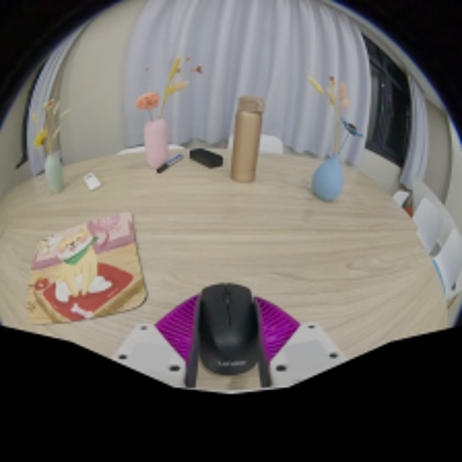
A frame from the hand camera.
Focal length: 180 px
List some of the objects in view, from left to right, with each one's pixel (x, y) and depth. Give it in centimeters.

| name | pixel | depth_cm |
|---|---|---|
| small white object | [91, 180] | 40.1 |
| small white object | [147, 351] | 6.8 |
| pink vase | [155, 130] | 40.4 |
| black case | [211, 159] | 49.2 |
| brown bottle | [248, 114] | 33.6 |
| white chair | [269, 143] | 101.7 |
| small white object | [308, 353] | 6.7 |
| blue vase | [326, 180] | 38.2 |

